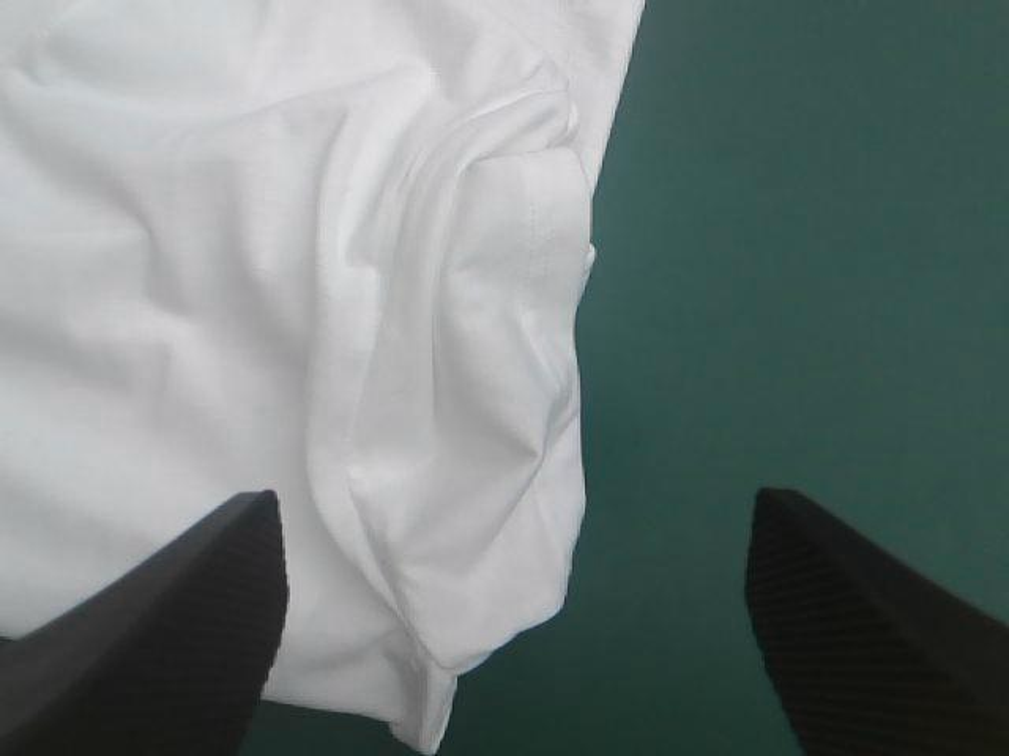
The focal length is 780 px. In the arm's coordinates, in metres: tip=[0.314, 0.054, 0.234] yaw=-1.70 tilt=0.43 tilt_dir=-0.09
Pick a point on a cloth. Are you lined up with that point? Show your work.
Cloth: pixel (295, 251)
Spot straight below the gripper: (512, 462)
Gap right in the image ~ -0.076 m
Gap up in the image ~ 0.071 m
Image right, in the arm's axes = (cos(yaw), sin(yaw)) = (cos(-1.70), sin(-1.70)) = (-0.129, -0.992)
Image up, in the arm's axes = (-sin(yaw), cos(yaw)) = (0.992, -0.129)
Move = gap right * image right + gap up * image up = -0.076 * (-0.129, -0.992) + 0.071 * (0.992, -0.129) = (0.080, 0.066) m
Goal = tip + move = (0.314, 0.054) + (0.080, 0.066) = (0.394, 0.120) m
Length of the move = sqrt(0.080**2 + 0.066**2) = 0.104 m
Lined up (within 0.02 m)? 0.104 >= 0.02, so no
